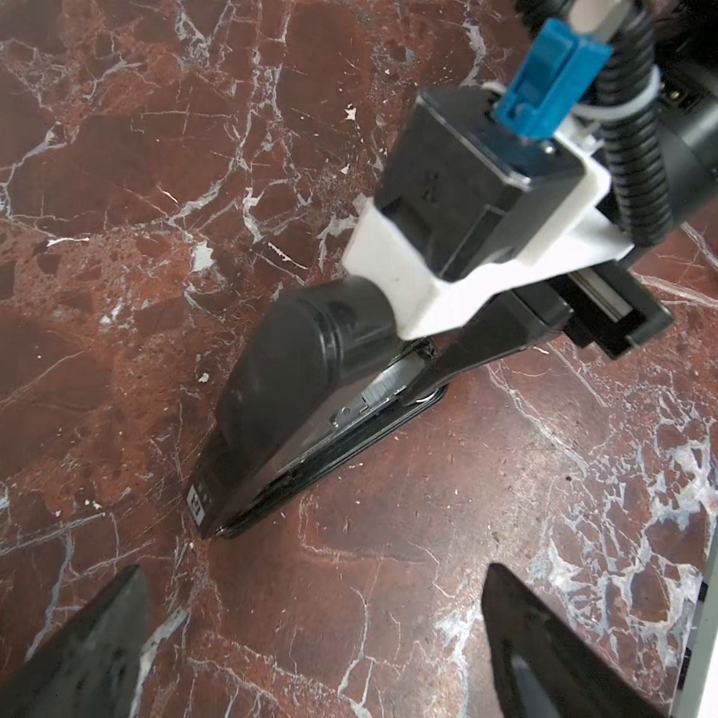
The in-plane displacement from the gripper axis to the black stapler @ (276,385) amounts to 0.9 cm to the left and 3.5 cm up.
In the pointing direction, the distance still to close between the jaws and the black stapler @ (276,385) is 2.8 cm.
